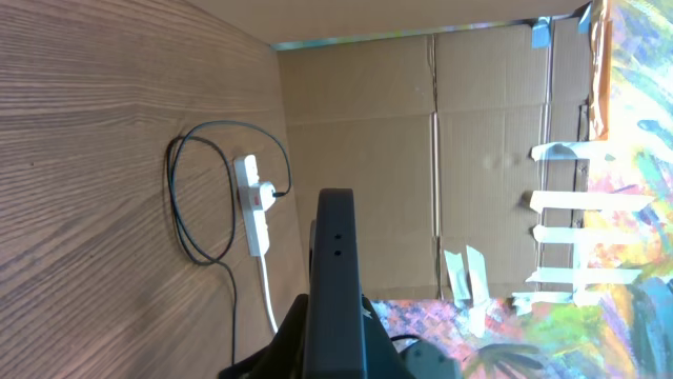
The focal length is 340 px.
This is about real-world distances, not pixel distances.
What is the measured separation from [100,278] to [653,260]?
1.353 metres

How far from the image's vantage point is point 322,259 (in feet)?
0.278

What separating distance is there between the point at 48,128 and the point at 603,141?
3.847ft

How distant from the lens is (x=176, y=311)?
17.59 inches

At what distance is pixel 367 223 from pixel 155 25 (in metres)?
0.785

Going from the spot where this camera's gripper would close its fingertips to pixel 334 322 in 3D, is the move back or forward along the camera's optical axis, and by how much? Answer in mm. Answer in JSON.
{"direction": "back", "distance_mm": 25}

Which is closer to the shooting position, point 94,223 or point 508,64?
point 94,223

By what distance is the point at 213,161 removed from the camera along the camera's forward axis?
57.5 cm

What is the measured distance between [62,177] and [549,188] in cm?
109.4

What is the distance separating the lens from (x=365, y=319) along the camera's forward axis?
7.6cm

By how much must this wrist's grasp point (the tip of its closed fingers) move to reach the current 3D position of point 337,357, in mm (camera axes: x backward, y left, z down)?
(31, -1, -2)

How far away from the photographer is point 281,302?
0.870 m

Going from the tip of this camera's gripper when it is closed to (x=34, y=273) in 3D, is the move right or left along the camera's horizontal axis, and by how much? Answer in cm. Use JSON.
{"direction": "left", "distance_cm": 24.2}

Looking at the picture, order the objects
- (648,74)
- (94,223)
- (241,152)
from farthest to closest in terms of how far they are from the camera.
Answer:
(648,74)
(241,152)
(94,223)

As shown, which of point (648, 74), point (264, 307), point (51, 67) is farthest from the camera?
point (648, 74)

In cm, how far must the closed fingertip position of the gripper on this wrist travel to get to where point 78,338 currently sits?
33.0

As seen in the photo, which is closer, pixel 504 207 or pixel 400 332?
pixel 504 207

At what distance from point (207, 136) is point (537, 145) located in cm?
87.1

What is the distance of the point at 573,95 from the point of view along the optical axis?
90.9 cm

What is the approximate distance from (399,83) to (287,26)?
1.179ft

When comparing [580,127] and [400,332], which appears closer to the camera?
[580,127]

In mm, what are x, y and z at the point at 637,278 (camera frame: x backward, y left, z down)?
(-1021, -907, 267)

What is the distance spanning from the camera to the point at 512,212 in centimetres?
101.1

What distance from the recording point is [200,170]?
532 mm

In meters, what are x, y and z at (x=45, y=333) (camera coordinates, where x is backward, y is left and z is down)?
(-0.278, 0.239, 0.117)

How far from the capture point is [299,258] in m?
1.069

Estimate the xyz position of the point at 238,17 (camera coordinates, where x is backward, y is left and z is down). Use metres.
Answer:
(-0.638, 0.186, -0.324)
